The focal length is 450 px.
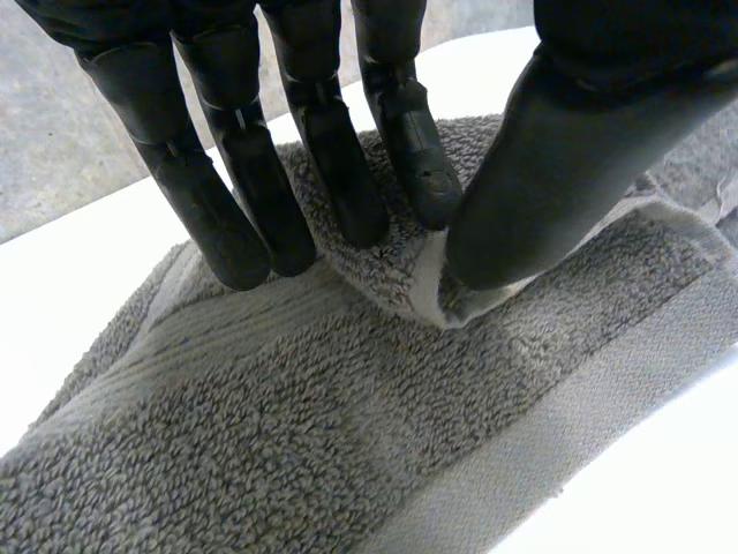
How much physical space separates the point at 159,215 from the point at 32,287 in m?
0.124

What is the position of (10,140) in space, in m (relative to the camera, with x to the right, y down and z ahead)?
(-0.396, -0.155, 0.495)

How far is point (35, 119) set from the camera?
0.505 metres

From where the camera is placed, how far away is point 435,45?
0.877 metres

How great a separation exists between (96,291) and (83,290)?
16mm

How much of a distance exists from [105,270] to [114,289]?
42 mm

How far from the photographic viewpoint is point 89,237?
0.451 metres

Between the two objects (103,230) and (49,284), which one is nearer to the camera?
(49,284)

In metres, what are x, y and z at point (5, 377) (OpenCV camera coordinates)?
(-0.231, 0.062, 0.284)

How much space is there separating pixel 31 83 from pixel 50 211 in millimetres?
141

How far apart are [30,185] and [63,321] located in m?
0.298

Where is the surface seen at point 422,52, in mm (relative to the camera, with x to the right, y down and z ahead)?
(101, -438, 863)

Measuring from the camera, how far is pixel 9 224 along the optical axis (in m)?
0.513

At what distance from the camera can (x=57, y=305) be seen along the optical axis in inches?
13.38

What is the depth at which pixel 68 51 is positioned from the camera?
1.672ft

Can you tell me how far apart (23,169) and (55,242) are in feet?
0.395

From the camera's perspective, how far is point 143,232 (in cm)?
41.6

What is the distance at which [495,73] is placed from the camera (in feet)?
2.040

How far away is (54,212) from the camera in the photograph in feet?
1.764
